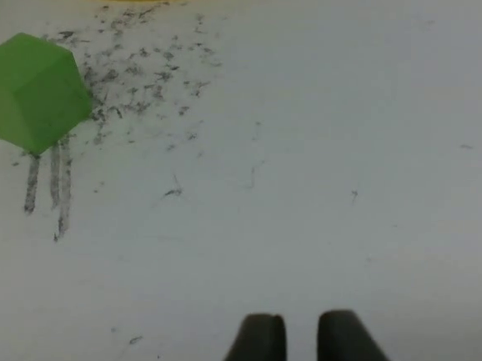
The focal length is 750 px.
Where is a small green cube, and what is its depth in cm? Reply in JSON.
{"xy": [30, 94], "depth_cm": 32.0}
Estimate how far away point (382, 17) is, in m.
0.39
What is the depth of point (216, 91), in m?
0.36
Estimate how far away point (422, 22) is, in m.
0.38
